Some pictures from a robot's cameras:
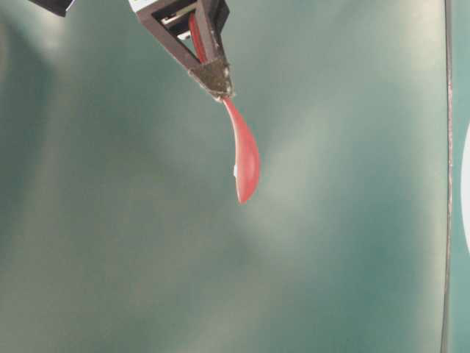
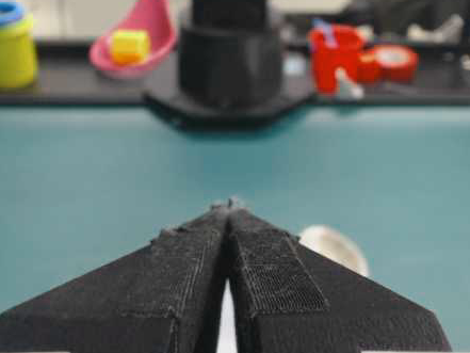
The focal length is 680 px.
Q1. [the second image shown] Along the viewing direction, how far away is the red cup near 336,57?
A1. 0.769 m

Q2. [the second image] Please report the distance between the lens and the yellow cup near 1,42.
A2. 0.710 m

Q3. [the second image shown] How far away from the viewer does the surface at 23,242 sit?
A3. 0.529 m

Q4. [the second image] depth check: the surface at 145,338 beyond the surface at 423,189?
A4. no

